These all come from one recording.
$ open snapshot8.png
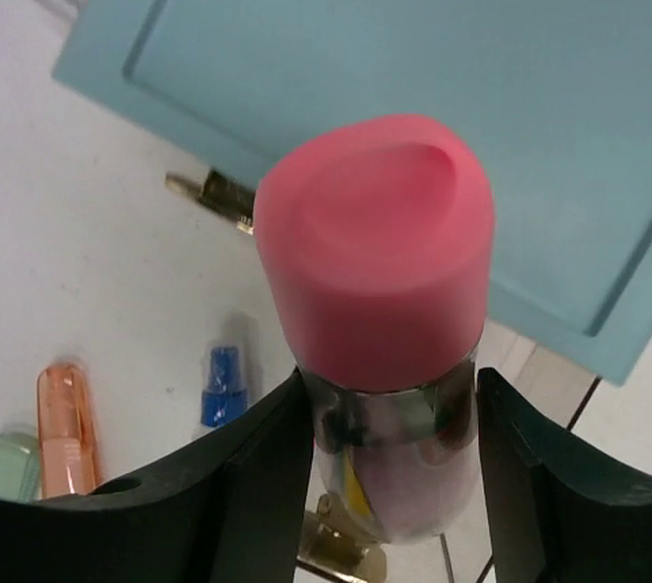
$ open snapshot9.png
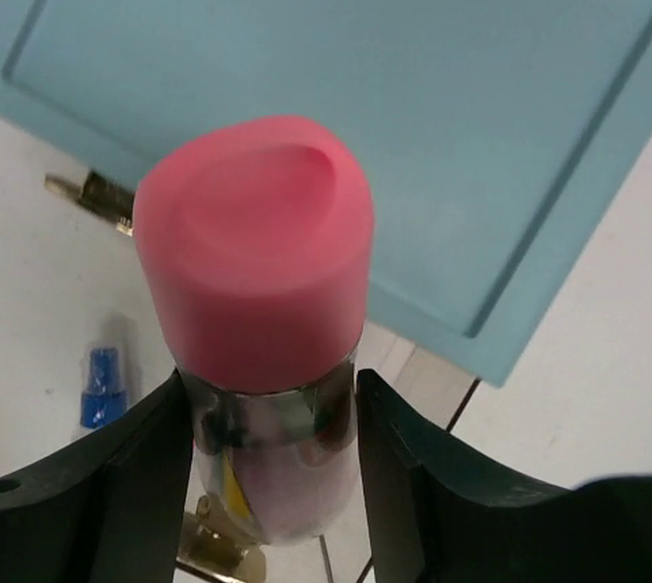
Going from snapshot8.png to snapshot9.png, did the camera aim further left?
no
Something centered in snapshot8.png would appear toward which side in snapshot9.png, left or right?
left
